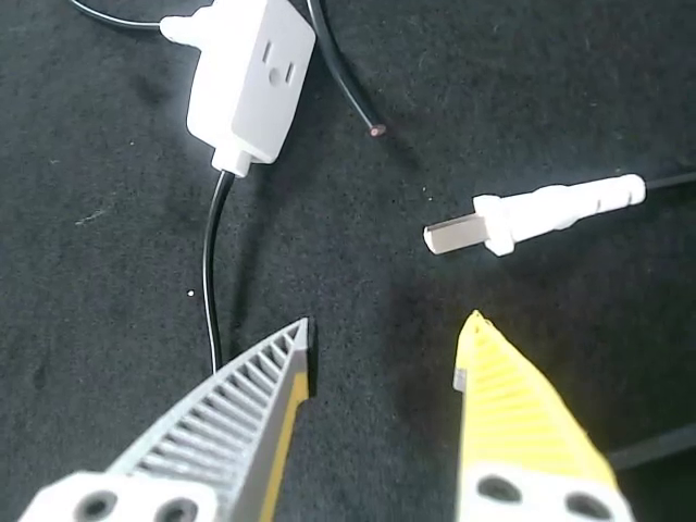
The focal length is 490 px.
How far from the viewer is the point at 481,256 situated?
143 millimetres

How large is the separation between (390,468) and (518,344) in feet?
0.166

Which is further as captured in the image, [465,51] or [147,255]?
[147,255]

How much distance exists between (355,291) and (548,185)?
6.4 centimetres

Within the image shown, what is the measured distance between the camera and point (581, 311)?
0.132 m

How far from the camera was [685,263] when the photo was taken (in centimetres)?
12.6

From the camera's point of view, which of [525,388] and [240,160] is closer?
[525,388]

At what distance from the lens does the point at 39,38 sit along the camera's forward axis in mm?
227

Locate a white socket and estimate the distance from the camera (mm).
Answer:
(246, 81), 149 mm

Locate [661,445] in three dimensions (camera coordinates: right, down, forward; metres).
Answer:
(0.080, 0.047, 0.121)

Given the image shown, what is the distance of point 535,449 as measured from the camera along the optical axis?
8.4 cm

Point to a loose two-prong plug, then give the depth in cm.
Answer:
(532, 211), 12.7 cm

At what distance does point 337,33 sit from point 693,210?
12.0cm

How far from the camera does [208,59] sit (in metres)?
0.153

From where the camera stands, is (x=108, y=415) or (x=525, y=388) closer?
(x=525, y=388)

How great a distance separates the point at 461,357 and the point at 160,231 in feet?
0.398

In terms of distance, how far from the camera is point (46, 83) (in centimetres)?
22.0

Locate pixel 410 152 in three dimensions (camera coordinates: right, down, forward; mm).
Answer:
(23, -32, 155)

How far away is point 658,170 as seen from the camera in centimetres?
13.1
